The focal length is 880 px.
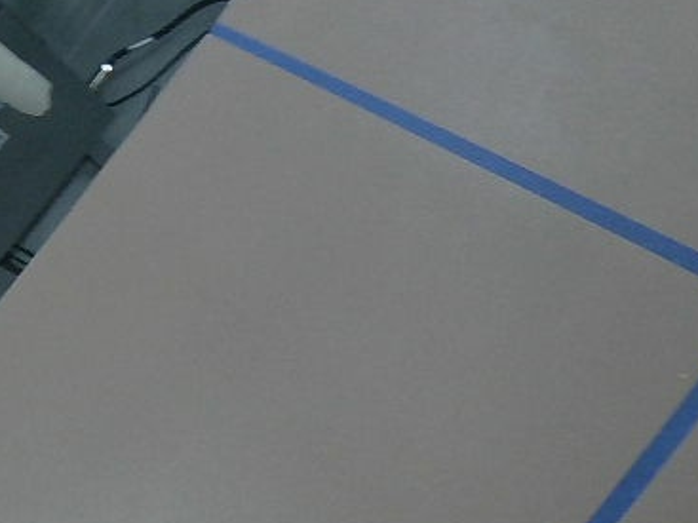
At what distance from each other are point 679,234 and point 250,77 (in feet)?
0.938

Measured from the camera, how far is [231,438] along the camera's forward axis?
491mm

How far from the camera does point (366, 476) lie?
452mm

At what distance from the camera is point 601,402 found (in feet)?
1.388

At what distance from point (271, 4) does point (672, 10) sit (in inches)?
9.81

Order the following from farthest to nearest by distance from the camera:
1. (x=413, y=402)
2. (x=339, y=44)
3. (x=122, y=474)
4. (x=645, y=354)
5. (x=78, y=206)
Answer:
(x=78, y=206) > (x=339, y=44) > (x=122, y=474) > (x=413, y=402) > (x=645, y=354)

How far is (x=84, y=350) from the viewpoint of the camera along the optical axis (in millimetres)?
555

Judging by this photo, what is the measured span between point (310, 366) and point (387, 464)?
0.239 feet

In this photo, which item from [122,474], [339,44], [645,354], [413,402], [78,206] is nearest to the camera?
[645,354]

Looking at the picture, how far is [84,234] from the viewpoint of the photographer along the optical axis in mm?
592

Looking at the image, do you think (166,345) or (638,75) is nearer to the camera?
(638,75)

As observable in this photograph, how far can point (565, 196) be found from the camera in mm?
469

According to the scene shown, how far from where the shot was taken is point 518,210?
476mm

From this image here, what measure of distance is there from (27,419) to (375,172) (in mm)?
272

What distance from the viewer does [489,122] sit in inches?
19.79

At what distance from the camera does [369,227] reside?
0.508 m

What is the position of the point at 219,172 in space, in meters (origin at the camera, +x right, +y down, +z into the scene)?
(-0.083, -0.057, 0.567)

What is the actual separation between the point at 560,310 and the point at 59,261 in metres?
0.335

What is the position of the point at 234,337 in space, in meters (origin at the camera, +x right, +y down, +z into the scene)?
(-0.067, 0.045, 0.516)

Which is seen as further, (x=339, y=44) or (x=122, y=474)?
(x=339, y=44)

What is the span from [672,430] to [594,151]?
149mm

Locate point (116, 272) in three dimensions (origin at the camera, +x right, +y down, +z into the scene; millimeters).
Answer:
(-152, 7, 569)

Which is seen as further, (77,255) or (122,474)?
(77,255)
